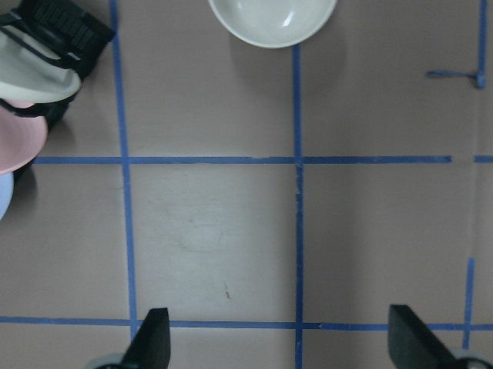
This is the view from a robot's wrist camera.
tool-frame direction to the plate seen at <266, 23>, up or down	up
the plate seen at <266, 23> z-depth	45.4 cm
